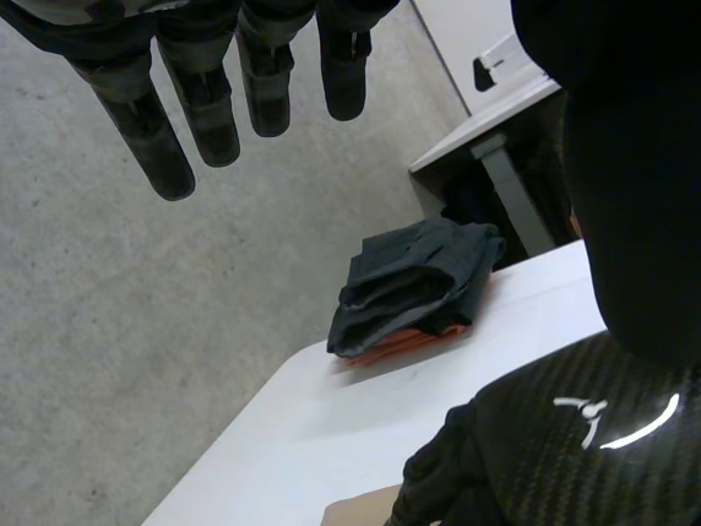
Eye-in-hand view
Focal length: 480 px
(1) Grasp planning: width of the cloth @ (423, 269) in inches? A rough figure will do.
Solution: 8 inches or so.
